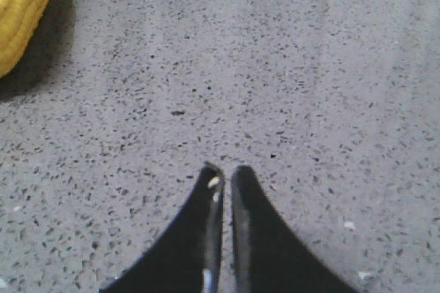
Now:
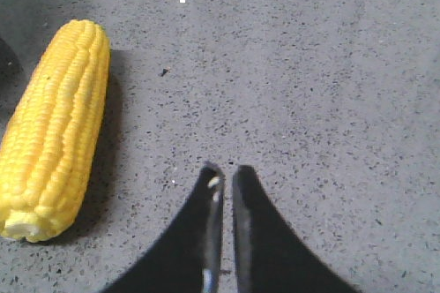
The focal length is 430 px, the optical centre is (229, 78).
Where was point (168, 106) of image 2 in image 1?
[122, 2]
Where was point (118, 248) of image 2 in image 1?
[60, 101]
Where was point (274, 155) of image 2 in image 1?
[234, 32]
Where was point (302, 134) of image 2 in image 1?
[263, 17]
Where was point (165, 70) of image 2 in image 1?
out of view
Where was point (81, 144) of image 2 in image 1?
out of view
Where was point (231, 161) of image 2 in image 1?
[188, 37]
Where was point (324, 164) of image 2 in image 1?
[286, 36]
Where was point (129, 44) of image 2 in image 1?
out of view
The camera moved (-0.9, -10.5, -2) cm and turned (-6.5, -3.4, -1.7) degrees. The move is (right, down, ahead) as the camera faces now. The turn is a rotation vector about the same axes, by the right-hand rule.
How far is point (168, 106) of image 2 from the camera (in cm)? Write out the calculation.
Same point in image 1: (122, 2)
Lens distortion: small
Corrected for the turn = (122, 2) rotated by (6.5, 3.4, 1.7) degrees = (149, -51)
Disparity in y = -51 - 106 = -157 px
Pixels from centre = -51 - 78 = -129 px
Depth = (focal length · move down - pixels from centre · move ahead) / disparity = (430 · (-10.5) - (-129) · (-2)) / (-157) = (-4515 - 258) / (-157) = -4773 / (-157) = 30.4 cm
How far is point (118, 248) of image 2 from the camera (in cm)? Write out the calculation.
Same point in image 1: (60, 101)
Lens distortion: small
Corrected for the turn = (60, 101) rotated by (6.5, 3.4, 1.7) degrees = (89, 48)
Disparity in y = 48 - 248 = -200 px
Pixels from centre = 48 - 78 = -30 px
Depth = (focal length · move down - pixels from centre · move ahead) / disparity = (430 · (-10.5) - (-30) · (-2)) / (-200) = (-4515 - 60) / (-200) = -4575 / (-200) = 22.9 cm
